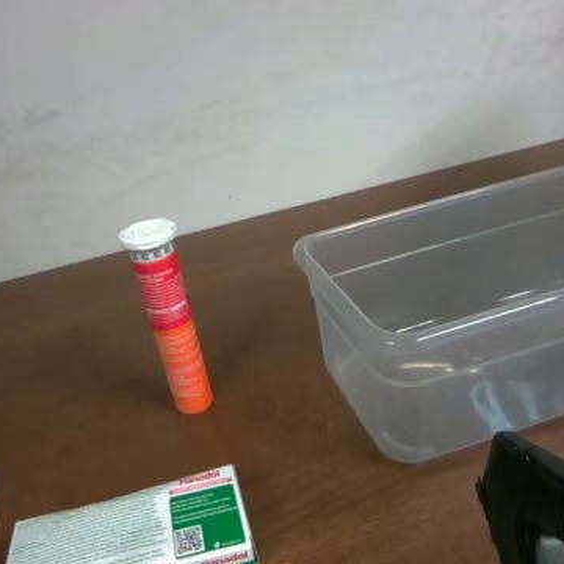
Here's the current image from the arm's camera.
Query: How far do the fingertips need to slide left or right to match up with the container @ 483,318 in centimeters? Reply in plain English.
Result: From here, 11.2 centimeters right.
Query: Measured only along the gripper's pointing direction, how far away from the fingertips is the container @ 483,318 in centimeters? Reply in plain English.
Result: Approx. 13.4 centimeters.
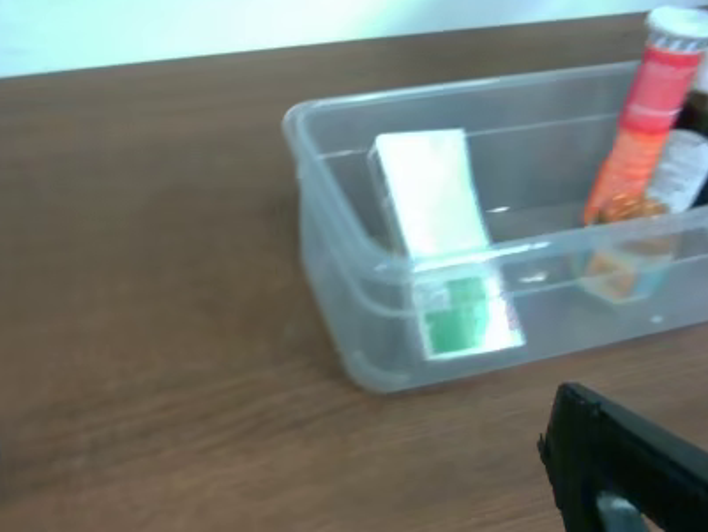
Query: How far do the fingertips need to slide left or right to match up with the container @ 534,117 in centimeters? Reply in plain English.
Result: From here, 15.9 centimeters right.
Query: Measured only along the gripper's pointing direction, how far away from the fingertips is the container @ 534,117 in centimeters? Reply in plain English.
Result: Approx. 27.2 centimeters.
